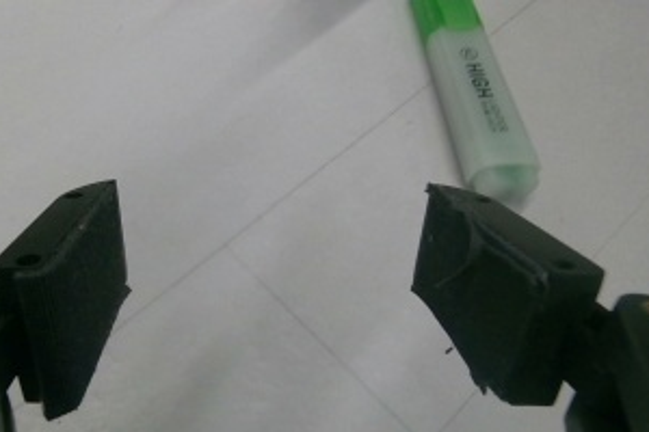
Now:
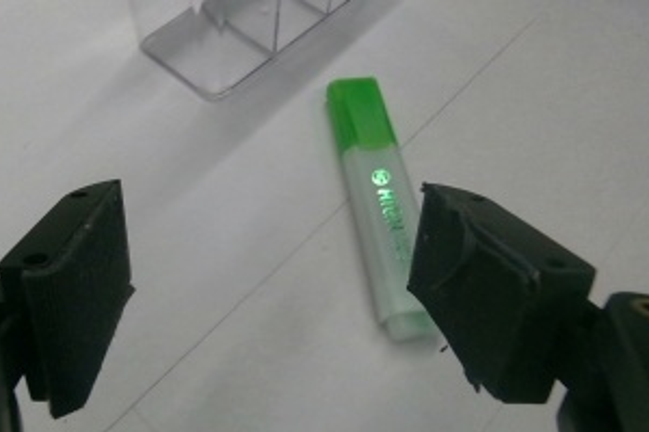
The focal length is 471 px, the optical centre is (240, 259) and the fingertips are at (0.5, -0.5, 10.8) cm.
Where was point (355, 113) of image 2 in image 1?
out of view
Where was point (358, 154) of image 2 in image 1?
[444, 35]
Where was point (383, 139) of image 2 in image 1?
[470, 21]
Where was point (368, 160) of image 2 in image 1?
[456, 41]
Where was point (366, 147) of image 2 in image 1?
[453, 28]
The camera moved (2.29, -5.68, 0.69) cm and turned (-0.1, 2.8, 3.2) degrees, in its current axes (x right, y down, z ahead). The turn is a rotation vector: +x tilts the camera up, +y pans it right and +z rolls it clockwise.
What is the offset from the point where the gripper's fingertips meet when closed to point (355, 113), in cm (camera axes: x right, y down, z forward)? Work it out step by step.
Same point in image 1: out of view, so can't triangulate
Depth ~ 20.3 cm
Right of the camera = (x - centre x) * depth / focal length = (355 - 240) * 20.3 / 471 = 5.0 cm
Down from the camera = (y - centre y) * depth / focal length = (113 - 259) * 20.3 / 471 = -6.3 cm
From the fingertips = (right, down, depth) - fingertips = (5.0, -6.3, 20.3) - (0.5, -0.5, 10.8) = (4.5, -5.8, 9.5) cm
Would closing now pinch that exact spot? no
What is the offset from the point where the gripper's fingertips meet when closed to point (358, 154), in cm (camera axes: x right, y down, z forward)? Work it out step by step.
Same point in image 1: (444, 35)
Lens distortion: small
Corrected for the turn = (444, 35) rotated by (0.1, -2.8, -3.2) degrees = (405, 28)
Shift in y = 28 - 154 = -126 px
Pixels from centre = 28 - 259 = -231 px
Depth = (focal length * move down - pixels from centre * move ahead) / shift = (471 * (-5.68) - (-231) * 0.69) / (-126) = (-2675.28 - (-159.39)) / (-126) = -2515.89 / (-126) = 20.0 cm
Right of the camera = (x - centre x) * depth / focal length = (358 - 240) * 20.0 / 471 = 5.0 cm
Down from the camera = (y - centre y) * depth / focal length = (154 - 259) * 20.0 / 471 = -4.5 cm
From the fingertips = (right, down, depth) - fingertips = (5.0, -4.5, 20.0) - (0.5, -0.5, 10.8) = (4.5, -4.0, 9.2) cm
Would closing now pinch that exact spot? no
